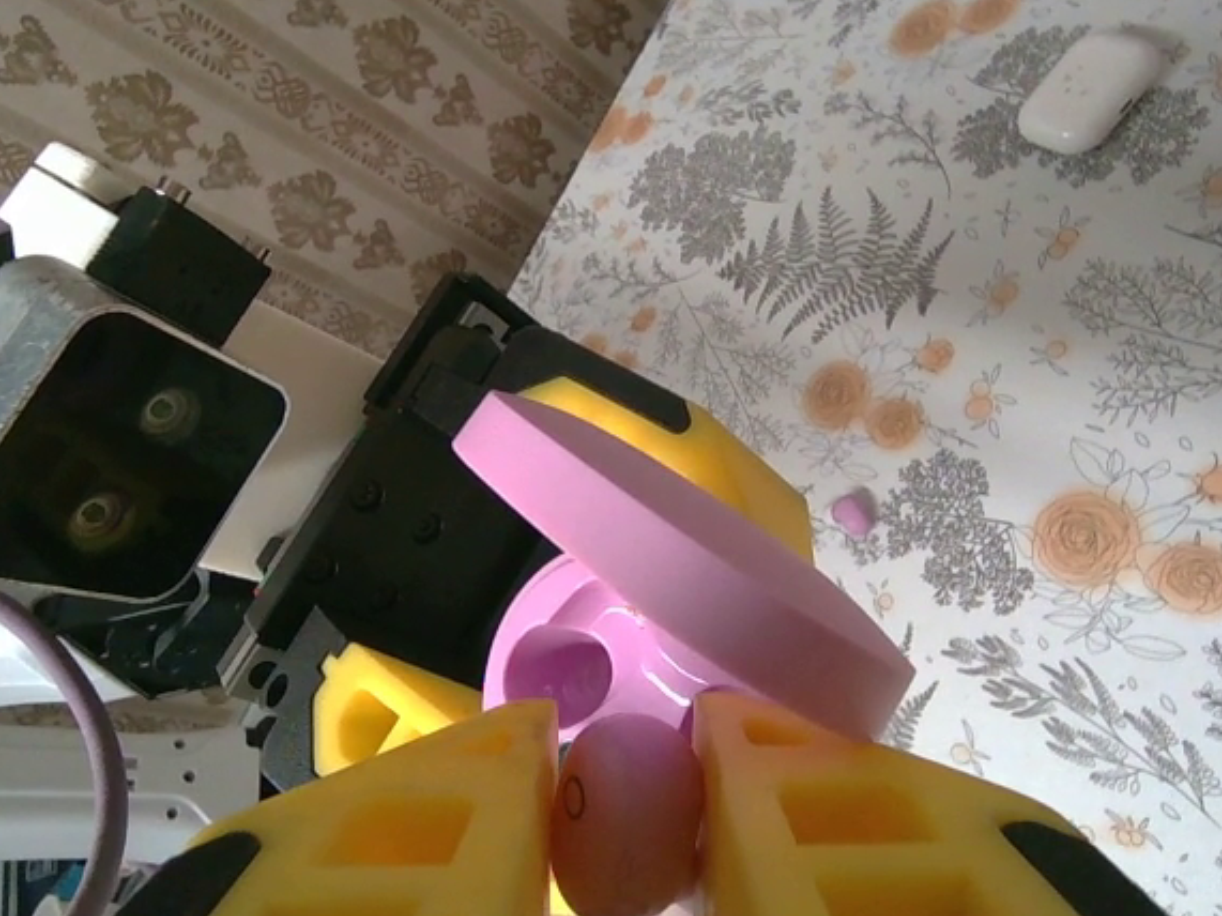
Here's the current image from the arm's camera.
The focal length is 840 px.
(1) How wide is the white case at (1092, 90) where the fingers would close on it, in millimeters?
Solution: Around 42mm, I'd say.
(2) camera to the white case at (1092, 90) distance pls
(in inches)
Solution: Its depth is about 15.4in.
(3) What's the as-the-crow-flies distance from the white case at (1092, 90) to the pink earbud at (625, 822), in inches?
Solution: They're about 17.0in apart.
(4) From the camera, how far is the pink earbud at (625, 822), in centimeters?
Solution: 7.8cm from the camera.
